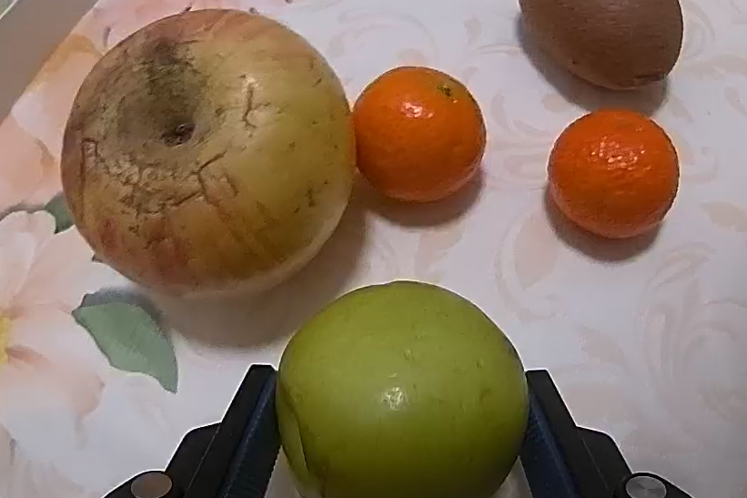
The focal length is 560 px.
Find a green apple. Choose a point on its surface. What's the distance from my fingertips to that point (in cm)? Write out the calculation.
Where the fingertips would meet: at (399, 384), depth ≈ 13.1 cm
Green apple: at (402, 389), depth ≈ 8.7 cm
Forward = object depth − fingertip depth = 8.7 − 13.1 = -4.4 cm
Right of the fingertips ≈ 0.1 cm
Down from the fingertips ≈ -1.1 cm
Straight-line distance = √(forward² + right² + down²) = √((-4.4)² + 0.1² + (-1.1)²) = 4.5 cm
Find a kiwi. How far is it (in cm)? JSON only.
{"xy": [599, 3], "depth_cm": 15.2}
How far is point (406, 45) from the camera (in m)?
0.191
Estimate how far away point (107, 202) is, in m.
0.106
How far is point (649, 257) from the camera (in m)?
0.150
